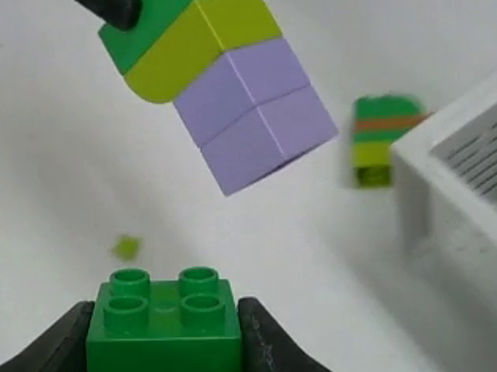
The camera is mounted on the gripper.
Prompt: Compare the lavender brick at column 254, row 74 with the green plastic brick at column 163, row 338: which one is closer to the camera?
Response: the green plastic brick

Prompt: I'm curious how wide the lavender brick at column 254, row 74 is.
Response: 1.9 cm

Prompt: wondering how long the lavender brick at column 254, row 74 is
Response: 4.3 cm

